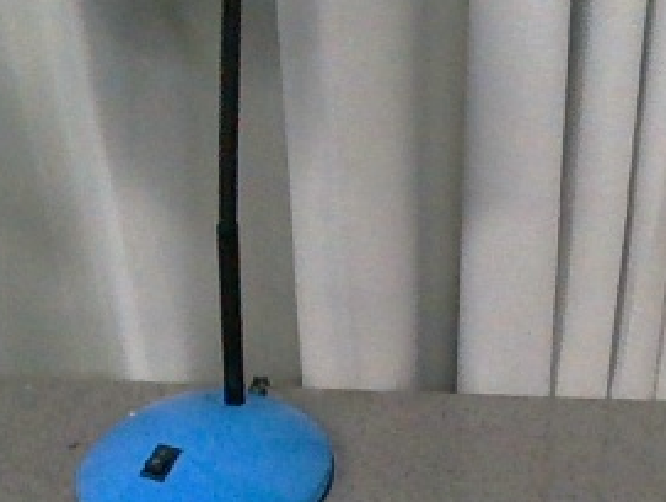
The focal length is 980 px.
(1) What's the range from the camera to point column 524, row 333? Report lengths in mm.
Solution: 592 mm.
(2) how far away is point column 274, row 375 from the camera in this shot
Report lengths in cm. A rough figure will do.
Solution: 65 cm.
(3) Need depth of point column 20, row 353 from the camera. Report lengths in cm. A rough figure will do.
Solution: 70 cm.
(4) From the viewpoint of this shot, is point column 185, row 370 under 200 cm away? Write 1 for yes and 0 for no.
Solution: 1
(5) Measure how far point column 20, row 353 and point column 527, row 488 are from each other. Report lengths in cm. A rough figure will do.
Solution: 37 cm.
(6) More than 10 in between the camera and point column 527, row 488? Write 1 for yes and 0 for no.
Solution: 1
